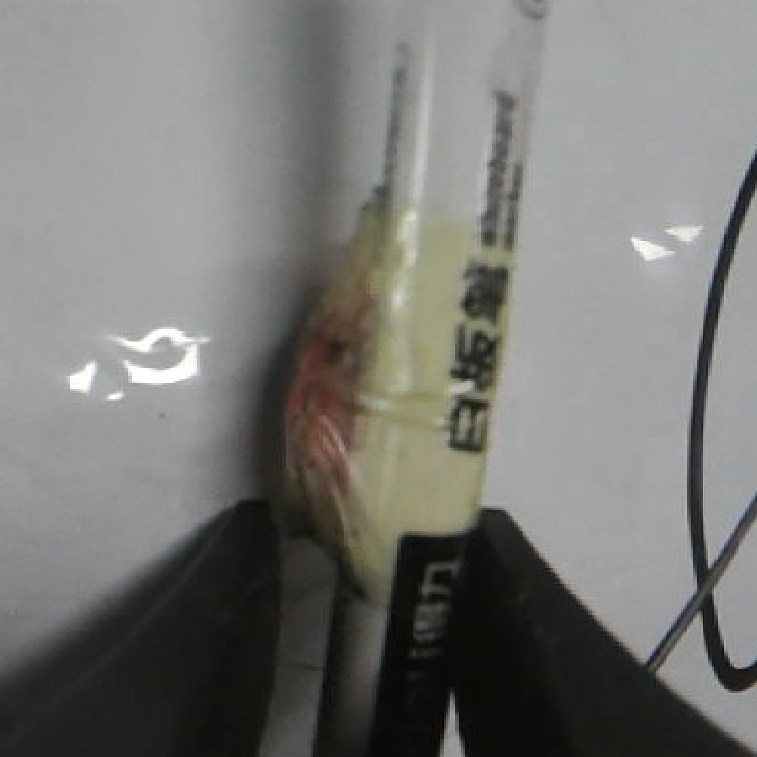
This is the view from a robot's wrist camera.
Quick one: fingertip distance to the marker? Reply in plain English.
The gap between the jaw tips and the marker is about 3.5 cm.
